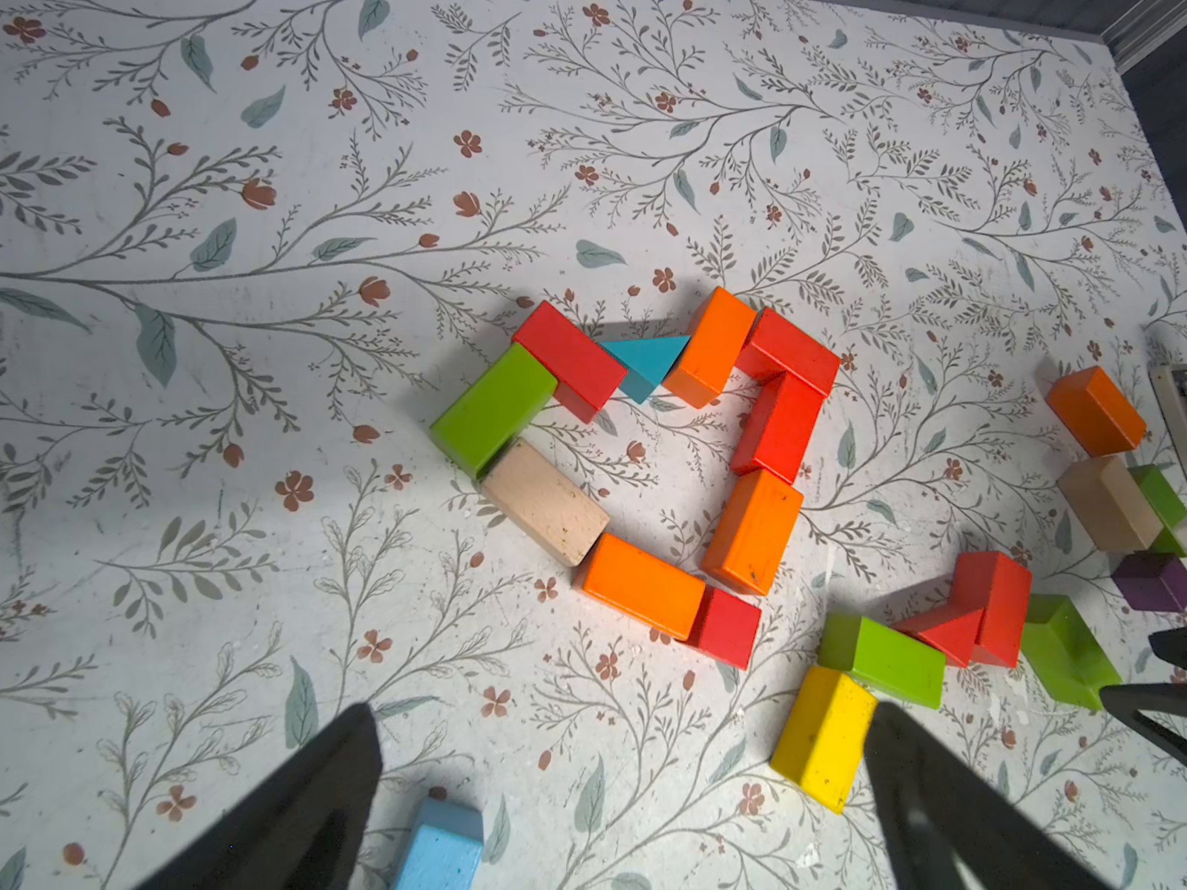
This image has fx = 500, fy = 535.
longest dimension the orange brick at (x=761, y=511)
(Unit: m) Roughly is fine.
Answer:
0.06 m
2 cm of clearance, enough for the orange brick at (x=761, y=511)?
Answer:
nope
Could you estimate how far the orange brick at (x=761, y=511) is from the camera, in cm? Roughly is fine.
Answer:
27 cm
